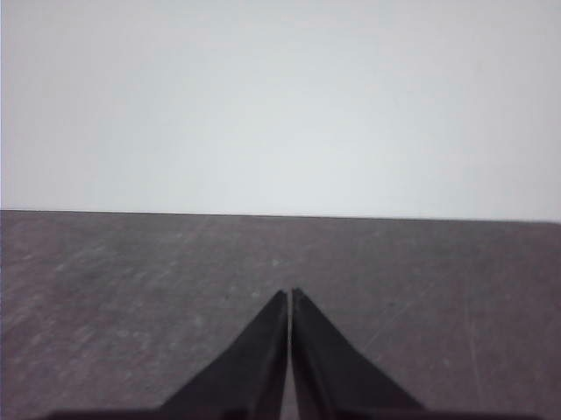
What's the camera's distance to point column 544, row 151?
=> 28.1 inches.
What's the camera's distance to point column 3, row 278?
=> 24.1 inches.
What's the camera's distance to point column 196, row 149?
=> 30.7 inches.
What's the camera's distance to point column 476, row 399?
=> 15.5 inches.
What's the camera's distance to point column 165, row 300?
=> 21.8 inches.
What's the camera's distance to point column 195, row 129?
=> 30.1 inches.
